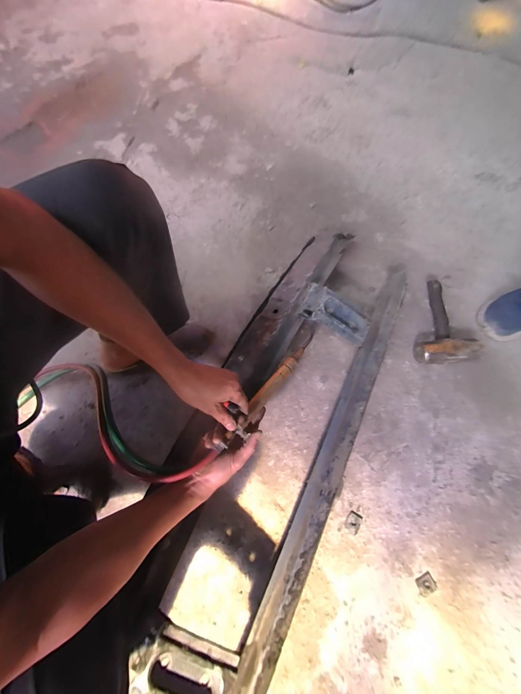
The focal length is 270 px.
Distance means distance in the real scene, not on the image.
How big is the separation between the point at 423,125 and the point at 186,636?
1.655 meters

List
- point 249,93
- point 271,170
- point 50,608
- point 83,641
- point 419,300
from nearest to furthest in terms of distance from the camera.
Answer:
1. point 50,608
2. point 83,641
3. point 419,300
4. point 271,170
5. point 249,93

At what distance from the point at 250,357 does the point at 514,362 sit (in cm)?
75.4

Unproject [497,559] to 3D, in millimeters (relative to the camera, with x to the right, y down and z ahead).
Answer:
(512, 460, 578)

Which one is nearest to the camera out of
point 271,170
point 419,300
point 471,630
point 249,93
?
point 471,630

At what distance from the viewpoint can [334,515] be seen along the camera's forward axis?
59.8cm

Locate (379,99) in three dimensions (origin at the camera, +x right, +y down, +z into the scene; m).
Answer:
(0.507, -1.053, 1.137)

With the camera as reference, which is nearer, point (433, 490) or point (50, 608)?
point (50, 608)

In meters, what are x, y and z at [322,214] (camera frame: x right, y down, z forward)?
(0.206, -0.441, 0.889)

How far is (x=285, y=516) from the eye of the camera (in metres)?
0.594

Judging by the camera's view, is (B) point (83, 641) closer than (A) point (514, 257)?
Yes

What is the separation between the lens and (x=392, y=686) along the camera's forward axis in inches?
19.76

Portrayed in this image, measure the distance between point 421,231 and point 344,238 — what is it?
12.62 inches

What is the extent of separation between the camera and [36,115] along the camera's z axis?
3.333ft

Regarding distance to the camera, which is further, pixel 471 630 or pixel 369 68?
pixel 369 68

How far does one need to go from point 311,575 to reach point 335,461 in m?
0.254

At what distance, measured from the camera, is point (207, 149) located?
1.007 metres

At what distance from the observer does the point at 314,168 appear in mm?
971

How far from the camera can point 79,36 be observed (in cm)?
122.5

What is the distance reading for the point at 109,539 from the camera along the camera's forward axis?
0.332 meters

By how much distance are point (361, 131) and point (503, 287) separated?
78.9 cm

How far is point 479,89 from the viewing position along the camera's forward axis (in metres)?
1.183

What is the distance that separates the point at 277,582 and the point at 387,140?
4.629 feet
